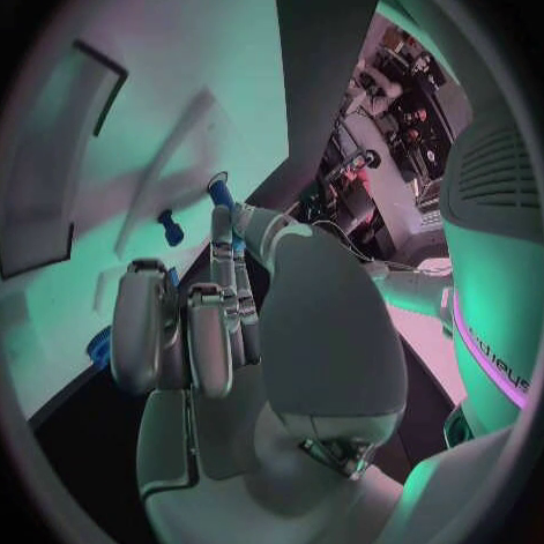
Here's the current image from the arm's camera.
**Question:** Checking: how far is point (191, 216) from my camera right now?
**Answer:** 13.5 cm

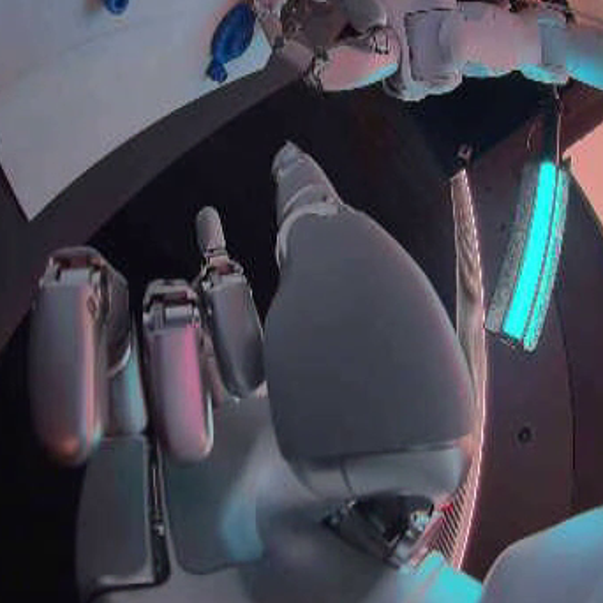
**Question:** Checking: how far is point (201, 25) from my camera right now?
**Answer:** 14.2 cm

